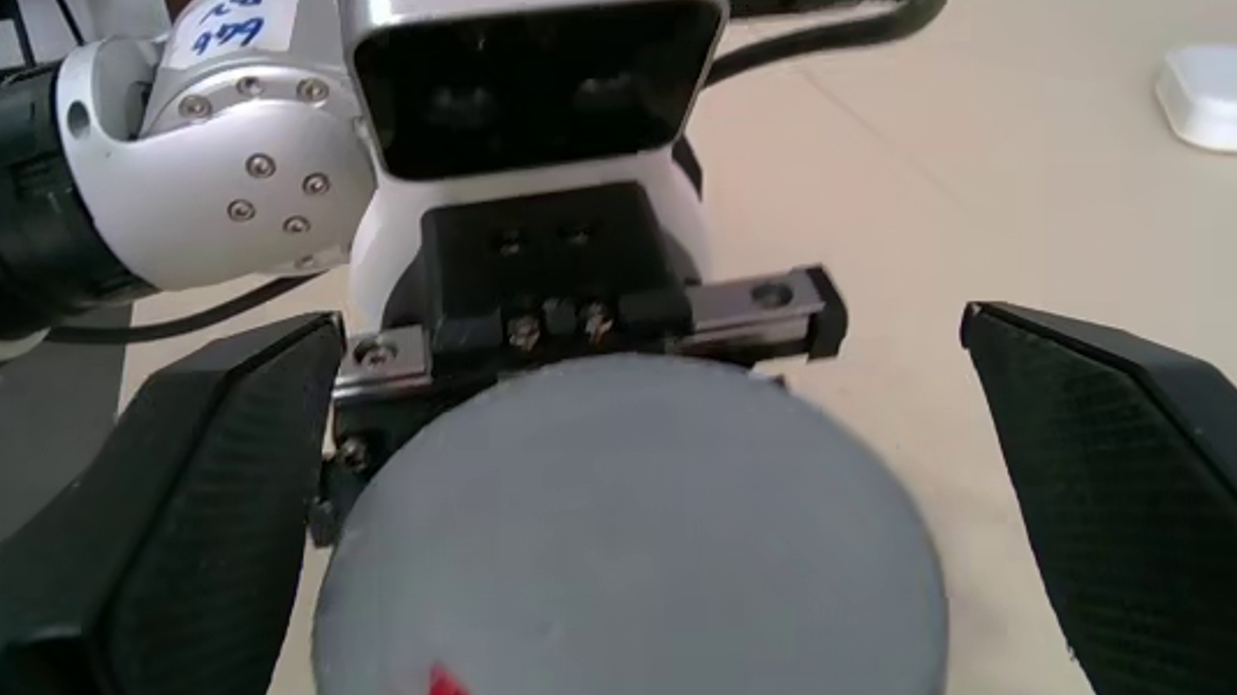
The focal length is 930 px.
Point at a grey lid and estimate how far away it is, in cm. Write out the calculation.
Pixel: (642, 547)
Edge pixels: (323, 588), (941, 588)
Span in the image = 941 - 323 = 618 px
Actual span ≈ 5.2 cm
Depth = focal length * actual span / span in the image = 930 * 5.2 / 618 = 7.8 cm
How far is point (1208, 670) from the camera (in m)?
0.064
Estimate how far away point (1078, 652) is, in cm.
8.0
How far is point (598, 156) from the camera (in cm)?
13.2
